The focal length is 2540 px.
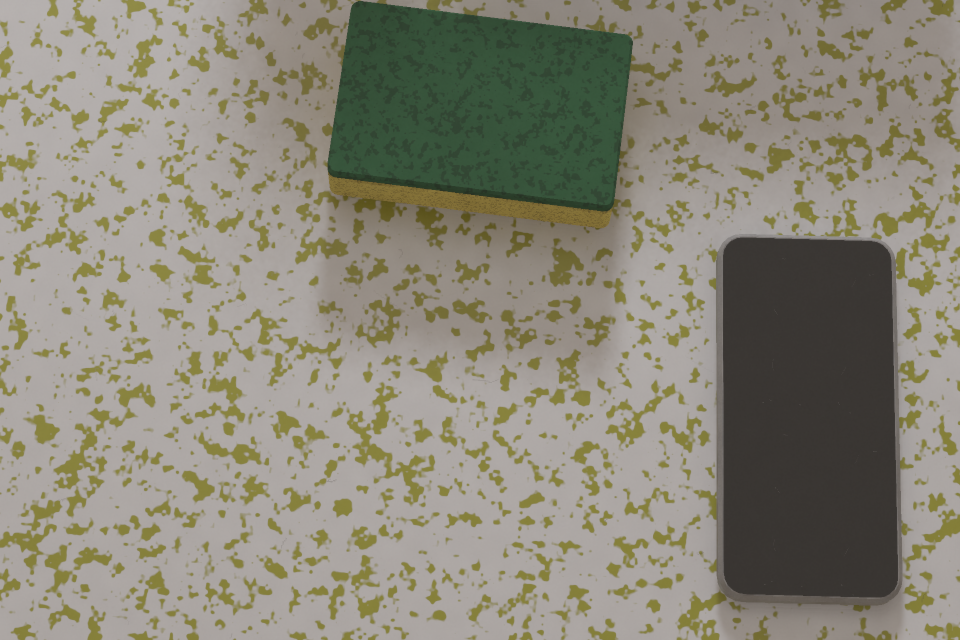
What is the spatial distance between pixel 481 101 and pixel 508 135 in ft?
0.058

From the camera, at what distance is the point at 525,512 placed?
986mm

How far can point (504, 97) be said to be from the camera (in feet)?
3.287

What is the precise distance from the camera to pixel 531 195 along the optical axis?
991mm

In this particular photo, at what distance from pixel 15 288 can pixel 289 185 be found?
0.116m

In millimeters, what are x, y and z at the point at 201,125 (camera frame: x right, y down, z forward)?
(-112, -79, 1026)

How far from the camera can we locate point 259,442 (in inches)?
39.04

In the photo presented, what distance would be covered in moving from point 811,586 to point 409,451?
6.44 inches

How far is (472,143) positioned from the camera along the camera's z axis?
0.996m

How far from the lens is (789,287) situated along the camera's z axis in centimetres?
100.4

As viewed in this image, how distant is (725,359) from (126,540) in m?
0.243

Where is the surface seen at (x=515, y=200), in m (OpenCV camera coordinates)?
(0.014, -0.047, 0.998)

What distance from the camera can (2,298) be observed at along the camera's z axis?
100.5cm

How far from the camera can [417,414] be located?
3.267ft
